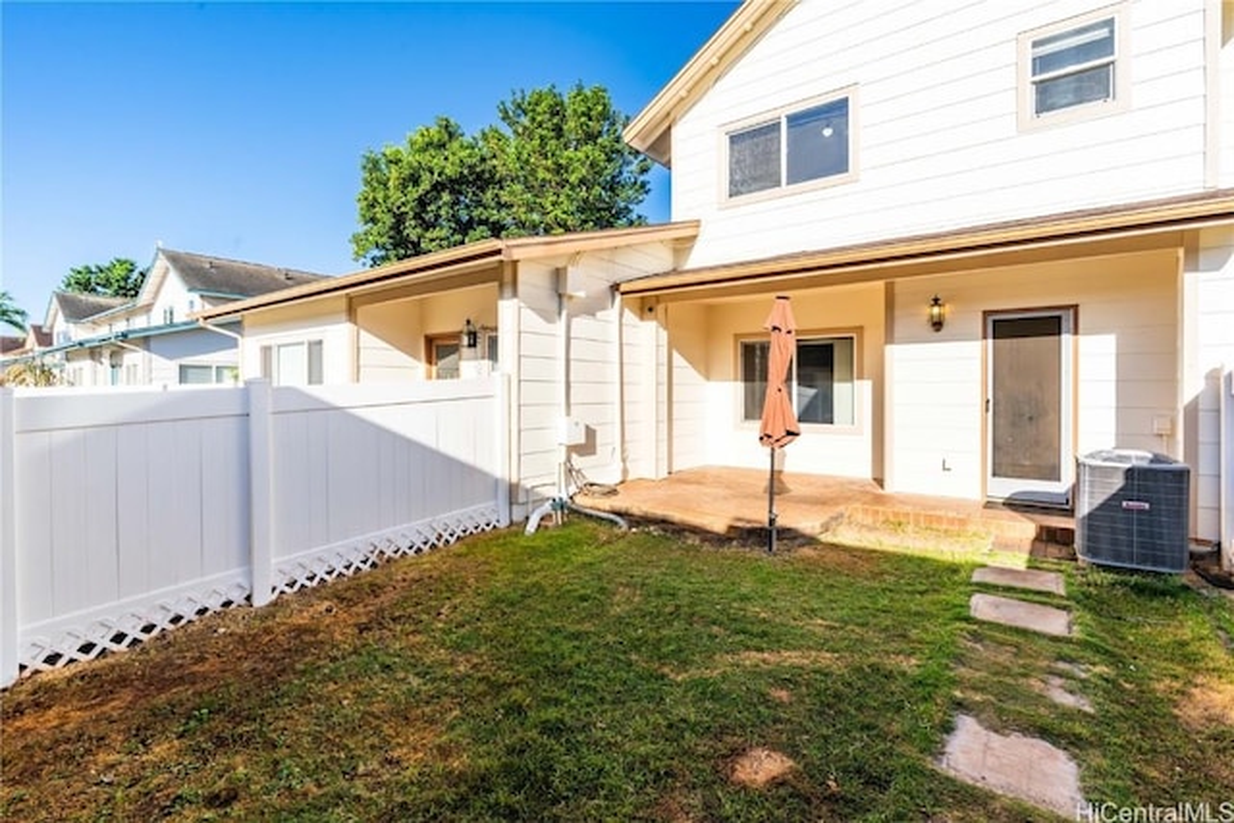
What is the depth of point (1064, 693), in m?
2.975
